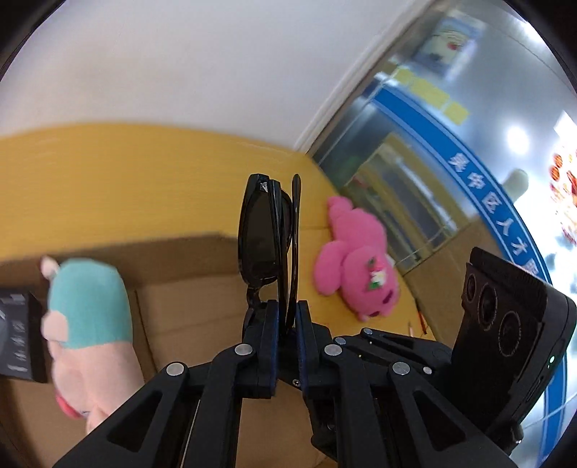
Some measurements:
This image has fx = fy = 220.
Tell me if pixel <303, 361> is nearer to the camera than 20cm. Return JSON. Answer: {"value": true}
Tell me if pixel <155, 194> is nearer to the camera than 23cm. Return JSON. Answer: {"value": false}
Tell me if pixel <359, 172> is nearer to the camera than 100cm. Return JSON. Answer: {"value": true}
Tell me if pixel <228, 322> is nearer to the camera than 38cm. Return JSON. Answer: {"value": true}
Tell me if pixel <291, 94> is nearer to the camera than 100cm. Return JSON. Answer: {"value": true}
